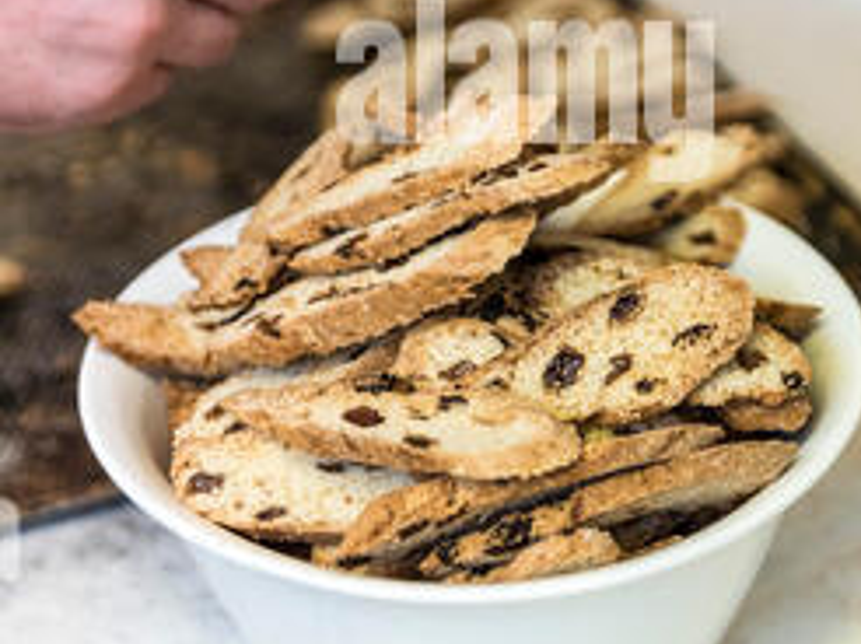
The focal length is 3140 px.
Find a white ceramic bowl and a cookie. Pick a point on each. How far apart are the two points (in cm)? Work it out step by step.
White ceramic bowl: pixel (495, 635), depth ≈ 97.9 cm
Cookie: pixel (309, 309), depth ≈ 101.2 cm
Offset in the image plane ≈ 11.6 cm
Depth offset = 101.2 − 97.9 = 3.3 cm
Distance = √(offset in the image plane² + depth offset²) = √(11.6² + 3.3²) = 12.1 cm
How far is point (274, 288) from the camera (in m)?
1.05
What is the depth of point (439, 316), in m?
1.02
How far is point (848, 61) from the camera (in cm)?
149.3
